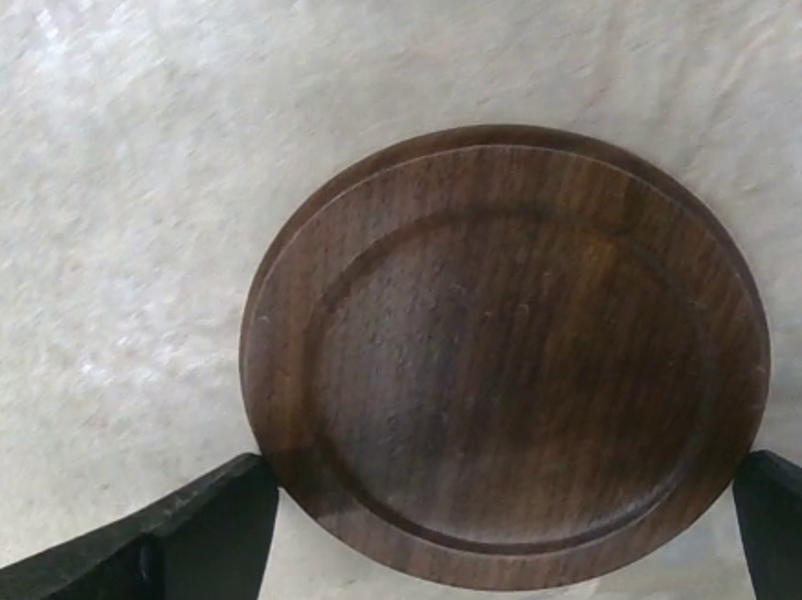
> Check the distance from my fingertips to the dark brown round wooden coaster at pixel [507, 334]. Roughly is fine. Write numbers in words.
Three centimetres
